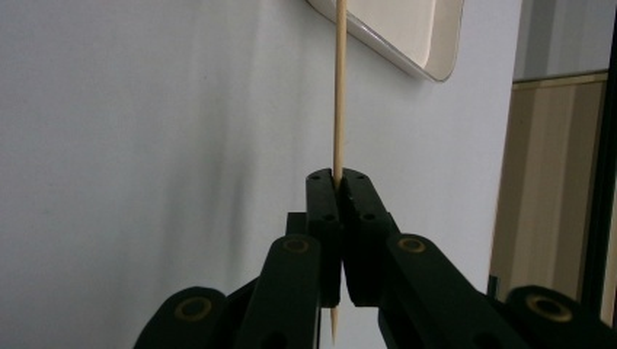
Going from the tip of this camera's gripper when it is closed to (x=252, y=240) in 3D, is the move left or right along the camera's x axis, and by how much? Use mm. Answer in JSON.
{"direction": "left", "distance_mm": 32}

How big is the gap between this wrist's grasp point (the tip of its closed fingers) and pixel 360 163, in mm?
73

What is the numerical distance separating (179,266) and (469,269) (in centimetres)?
32.8

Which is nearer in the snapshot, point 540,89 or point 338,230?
point 338,230

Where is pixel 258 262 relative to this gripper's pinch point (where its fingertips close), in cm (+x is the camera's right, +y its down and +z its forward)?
(-3.0, 3.1, 2.1)

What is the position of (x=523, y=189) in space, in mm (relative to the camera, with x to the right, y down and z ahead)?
(820, 60, 1197)

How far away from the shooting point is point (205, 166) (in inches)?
4.46

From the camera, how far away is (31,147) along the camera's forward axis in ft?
0.259

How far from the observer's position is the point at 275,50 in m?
0.132

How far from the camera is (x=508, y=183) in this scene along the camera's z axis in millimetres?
1232

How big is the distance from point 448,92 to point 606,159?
1073 mm

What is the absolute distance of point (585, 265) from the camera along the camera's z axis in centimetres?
103.0

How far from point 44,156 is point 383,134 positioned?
0.540 ft

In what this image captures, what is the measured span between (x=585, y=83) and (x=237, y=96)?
4.504 feet

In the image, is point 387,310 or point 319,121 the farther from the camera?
point 319,121

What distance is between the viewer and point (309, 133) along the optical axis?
0.492 ft

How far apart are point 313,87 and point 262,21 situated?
38 mm

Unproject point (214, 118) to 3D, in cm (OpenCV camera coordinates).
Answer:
(-3.4, -2.0, 11.4)

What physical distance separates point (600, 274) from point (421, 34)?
122.0cm

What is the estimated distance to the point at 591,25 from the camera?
1055mm

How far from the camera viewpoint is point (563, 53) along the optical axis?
1.104m

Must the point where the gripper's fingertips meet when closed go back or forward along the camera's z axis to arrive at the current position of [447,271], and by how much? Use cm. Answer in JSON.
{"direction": "back", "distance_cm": 5.2}

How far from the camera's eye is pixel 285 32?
13.5cm

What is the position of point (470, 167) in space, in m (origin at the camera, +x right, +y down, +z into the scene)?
(0.162, -0.006, 0.314)

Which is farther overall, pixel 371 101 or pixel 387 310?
pixel 371 101

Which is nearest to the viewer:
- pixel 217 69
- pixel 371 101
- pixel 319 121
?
pixel 217 69

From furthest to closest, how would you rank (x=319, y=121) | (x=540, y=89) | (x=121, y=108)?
(x=540, y=89)
(x=319, y=121)
(x=121, y=108)
